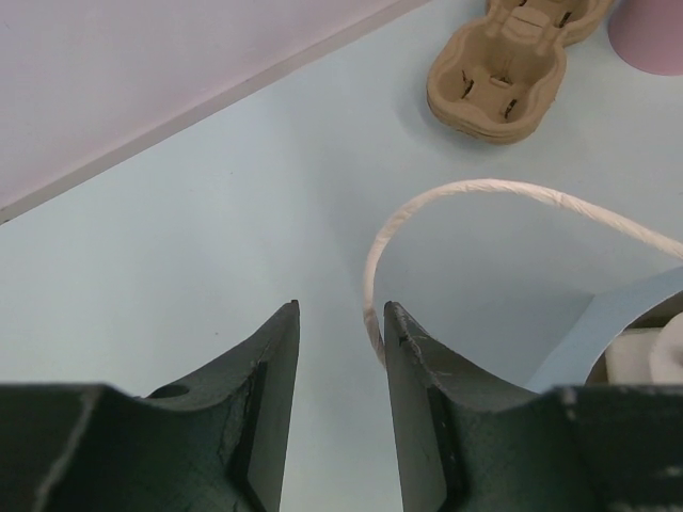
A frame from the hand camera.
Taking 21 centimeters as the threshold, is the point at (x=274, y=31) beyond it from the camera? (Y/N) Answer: Y
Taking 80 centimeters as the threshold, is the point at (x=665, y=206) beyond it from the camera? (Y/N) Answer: N
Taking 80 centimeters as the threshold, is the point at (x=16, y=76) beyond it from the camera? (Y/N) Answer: N
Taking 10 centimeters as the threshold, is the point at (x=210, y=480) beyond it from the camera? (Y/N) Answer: N
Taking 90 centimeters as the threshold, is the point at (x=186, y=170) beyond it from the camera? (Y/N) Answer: N
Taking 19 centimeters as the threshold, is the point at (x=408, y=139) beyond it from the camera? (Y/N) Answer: Y
